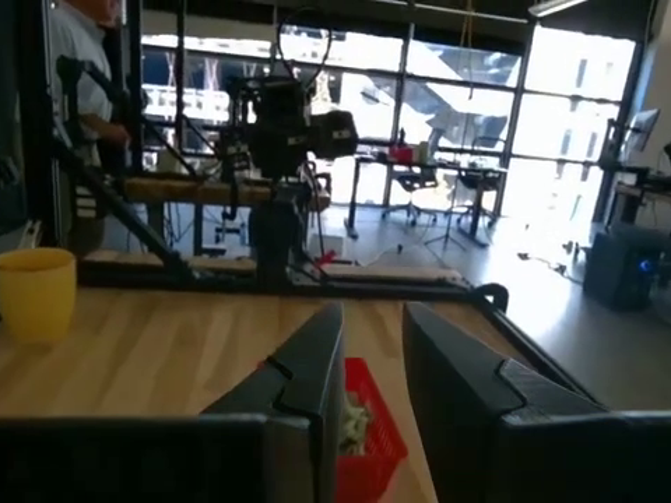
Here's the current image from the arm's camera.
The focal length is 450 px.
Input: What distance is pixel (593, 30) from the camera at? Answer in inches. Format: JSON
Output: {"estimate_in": 171.9}
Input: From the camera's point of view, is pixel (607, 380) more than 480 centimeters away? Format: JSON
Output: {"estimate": false}
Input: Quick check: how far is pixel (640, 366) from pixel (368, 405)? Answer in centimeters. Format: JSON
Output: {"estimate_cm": 253.0}
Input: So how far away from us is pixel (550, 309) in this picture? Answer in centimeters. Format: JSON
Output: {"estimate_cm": 302.7}
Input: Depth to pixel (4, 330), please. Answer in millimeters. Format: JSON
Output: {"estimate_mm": 580}
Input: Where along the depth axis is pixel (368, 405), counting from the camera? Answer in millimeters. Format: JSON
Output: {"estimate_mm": 441}
